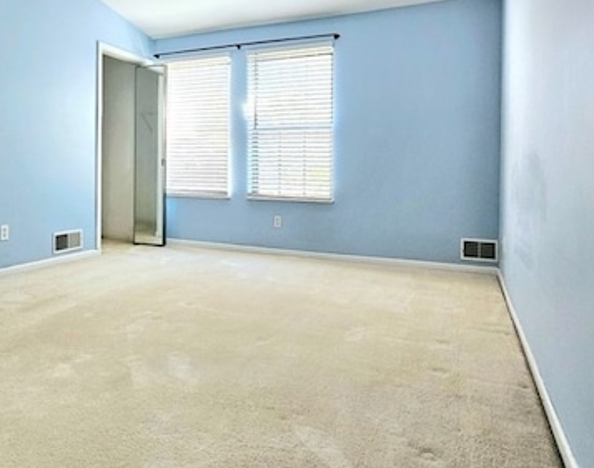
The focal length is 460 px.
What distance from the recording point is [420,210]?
15.0 feet

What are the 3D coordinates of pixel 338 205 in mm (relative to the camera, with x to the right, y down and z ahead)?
(411, -334, 4839)

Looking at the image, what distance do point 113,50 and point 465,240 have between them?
4162mm

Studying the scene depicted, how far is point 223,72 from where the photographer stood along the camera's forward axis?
515 cm

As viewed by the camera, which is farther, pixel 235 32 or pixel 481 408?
pixel 235 32

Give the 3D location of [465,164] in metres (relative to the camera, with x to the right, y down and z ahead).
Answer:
(1.55, -0.69, 4.37)

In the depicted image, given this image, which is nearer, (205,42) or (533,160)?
(533,160)

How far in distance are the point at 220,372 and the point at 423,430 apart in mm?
870

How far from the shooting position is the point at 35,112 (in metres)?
3.92

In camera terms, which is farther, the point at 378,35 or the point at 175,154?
the point at 175,154

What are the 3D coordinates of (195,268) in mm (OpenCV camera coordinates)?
(-968, 294, 4304)

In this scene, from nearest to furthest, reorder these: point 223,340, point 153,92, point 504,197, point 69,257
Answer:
point 223,340
point 504,197
point 69,257
point 153,92

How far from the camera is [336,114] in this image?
4706 millimetres

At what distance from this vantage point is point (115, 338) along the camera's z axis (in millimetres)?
2472

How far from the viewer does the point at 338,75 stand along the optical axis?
15.3 feet

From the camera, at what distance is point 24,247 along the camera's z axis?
3.98 metres

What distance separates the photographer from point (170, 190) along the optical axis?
218 inches

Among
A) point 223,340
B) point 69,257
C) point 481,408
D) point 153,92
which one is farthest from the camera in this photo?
point 153,92

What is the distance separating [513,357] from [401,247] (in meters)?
2.29

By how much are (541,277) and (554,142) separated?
599mm

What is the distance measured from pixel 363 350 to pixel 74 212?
3417 millimetres

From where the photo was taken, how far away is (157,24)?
4.96m

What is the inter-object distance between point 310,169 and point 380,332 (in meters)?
2.53
